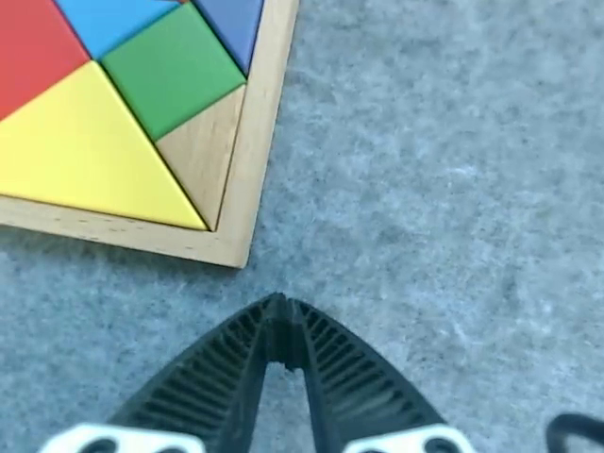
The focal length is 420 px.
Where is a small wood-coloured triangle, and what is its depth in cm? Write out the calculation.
Position in the image: (203, 156)
Edges: (157, 142), (230, 158)
Size in pixels = √((230 - 157)² + (158 - 142)²) = 75 px
Real size ≈ 2.3 cm
Distance = focal length × real size / size in pixels = 420 × 2.3 / 75 = 12.9 cm
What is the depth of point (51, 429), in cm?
13.2
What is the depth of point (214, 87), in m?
0.135
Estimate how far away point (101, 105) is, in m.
0.136
